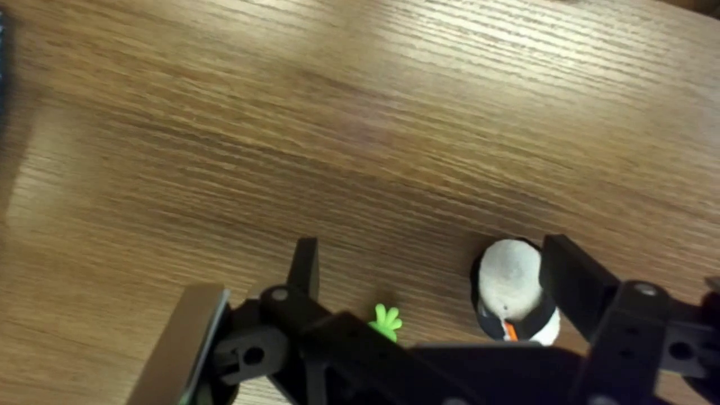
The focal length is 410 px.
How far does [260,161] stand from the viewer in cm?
19.4

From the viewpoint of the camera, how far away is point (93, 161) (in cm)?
19.1

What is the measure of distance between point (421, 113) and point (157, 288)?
6.17 inches

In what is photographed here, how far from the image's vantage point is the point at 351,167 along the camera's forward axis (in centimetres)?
19.7

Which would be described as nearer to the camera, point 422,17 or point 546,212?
point 422,17

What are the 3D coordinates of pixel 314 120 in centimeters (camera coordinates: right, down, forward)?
(-2.2, -3.9, 19.0)

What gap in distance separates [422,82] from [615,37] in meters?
0.09

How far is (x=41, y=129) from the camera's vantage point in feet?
0.61

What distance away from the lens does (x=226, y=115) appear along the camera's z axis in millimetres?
189

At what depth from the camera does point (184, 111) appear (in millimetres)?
187

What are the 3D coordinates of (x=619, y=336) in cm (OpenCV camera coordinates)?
(5.5, 2.8, 8.8)

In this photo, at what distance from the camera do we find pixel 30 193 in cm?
19.4

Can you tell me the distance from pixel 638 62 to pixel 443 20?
93 mm

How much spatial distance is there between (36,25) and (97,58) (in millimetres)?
26

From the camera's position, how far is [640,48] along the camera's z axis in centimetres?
18.9

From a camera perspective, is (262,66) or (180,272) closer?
(262,66)

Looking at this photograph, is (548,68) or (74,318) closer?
(548,68)

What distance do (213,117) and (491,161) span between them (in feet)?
0.43

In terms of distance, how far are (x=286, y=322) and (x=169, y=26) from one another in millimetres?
145

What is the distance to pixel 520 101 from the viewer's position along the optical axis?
19.2 cm

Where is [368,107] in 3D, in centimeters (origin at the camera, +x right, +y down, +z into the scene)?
(0.3, -4.5, 19.0)
